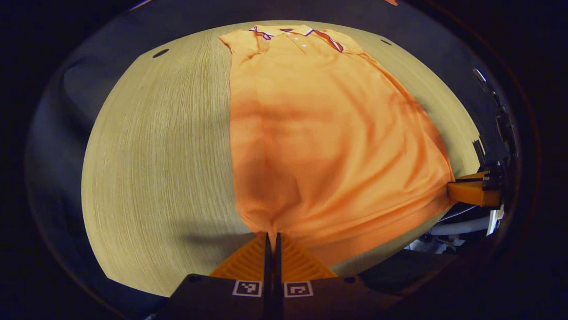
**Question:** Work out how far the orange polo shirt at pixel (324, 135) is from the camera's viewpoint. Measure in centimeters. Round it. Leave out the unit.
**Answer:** 18

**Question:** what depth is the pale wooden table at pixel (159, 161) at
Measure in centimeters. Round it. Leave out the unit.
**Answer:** 16

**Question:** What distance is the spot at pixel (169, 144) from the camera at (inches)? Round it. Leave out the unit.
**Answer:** 6

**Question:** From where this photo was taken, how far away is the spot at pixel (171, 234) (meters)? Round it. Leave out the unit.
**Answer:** 0.13

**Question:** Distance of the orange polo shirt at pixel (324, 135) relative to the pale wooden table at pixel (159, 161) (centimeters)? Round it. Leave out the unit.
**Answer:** 20

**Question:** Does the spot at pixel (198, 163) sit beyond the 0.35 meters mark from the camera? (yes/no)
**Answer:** no

